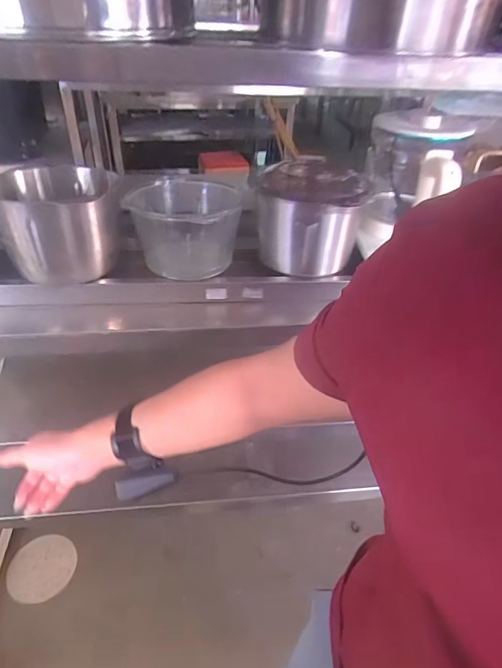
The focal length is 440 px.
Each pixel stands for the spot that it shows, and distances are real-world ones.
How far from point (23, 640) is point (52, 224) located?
124.6 cm

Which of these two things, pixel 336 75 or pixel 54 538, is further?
pixel 54 538

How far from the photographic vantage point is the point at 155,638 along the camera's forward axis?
132.3cm

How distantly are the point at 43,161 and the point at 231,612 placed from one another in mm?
2304

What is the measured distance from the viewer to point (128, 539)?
1.469 m

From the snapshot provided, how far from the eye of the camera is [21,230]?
23.12 inches

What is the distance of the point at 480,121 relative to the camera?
27.27 inches

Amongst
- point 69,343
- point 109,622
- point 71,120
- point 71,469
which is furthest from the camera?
point 71,120

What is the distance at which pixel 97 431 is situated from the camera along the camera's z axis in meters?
0.536

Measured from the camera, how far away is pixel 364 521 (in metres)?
1.577

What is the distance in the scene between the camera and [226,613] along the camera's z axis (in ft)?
4.606

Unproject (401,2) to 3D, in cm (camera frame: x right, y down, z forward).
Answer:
(17.0, -37.5, 49.8)

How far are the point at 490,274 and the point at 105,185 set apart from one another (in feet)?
2.099

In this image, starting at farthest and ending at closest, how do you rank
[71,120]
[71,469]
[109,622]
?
[71,120], [109,622], [71,469]

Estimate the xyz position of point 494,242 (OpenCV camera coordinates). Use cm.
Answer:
(14.0, -5.3, 25.3)

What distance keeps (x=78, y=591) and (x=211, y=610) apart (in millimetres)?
419

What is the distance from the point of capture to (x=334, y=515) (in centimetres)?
159.0

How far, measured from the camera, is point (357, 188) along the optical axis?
2.198 feet

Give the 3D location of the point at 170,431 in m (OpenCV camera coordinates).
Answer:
(-0.093, 0.112, 0.504)

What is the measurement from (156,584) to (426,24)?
156.8 centimetres

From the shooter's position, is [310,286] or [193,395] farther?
[310,286]

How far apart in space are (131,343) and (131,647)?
44.44 inches

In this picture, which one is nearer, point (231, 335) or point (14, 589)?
point (231, 335)
